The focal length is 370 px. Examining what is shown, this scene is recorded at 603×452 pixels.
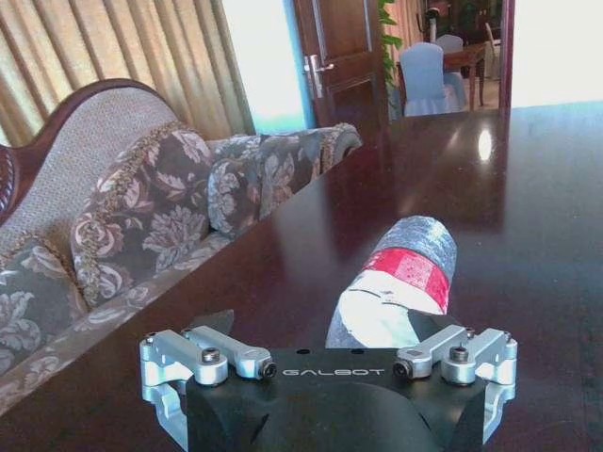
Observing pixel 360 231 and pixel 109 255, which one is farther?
pixel 109 255

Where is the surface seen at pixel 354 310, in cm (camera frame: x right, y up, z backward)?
(3.2, -4.9, -23.0)

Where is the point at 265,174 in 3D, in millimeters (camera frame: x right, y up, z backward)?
(-140, 204, -1353)

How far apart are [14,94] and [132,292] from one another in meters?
1.216

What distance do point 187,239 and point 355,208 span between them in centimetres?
107.4

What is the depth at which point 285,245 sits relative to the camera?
1.510ft

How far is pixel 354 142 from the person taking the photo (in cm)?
148.9

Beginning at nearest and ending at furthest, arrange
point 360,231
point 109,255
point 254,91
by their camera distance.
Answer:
1. point 360,231
2. point 109,255
3. point 254,91

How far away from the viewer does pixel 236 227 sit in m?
1.431

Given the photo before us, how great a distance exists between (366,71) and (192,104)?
1.217 m

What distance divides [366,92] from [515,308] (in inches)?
97.79

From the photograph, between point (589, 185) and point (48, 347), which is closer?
point (589, 185)

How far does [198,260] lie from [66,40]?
1.456 m

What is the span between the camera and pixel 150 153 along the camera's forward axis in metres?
1.399

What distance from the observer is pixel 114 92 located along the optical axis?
5.031ft

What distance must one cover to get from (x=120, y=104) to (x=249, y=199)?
2.320 ft

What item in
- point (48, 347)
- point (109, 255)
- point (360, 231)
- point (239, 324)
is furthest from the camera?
point (109, 255)

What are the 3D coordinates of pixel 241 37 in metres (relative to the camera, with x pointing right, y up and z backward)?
(-0.380, 1.189, -2.266)

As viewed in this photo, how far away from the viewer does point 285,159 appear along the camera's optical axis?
51.34 inches

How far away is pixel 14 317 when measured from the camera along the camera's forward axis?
1.028 m

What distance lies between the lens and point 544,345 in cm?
25.6

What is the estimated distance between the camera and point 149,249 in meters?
1.318

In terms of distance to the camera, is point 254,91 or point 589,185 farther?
point 254,91
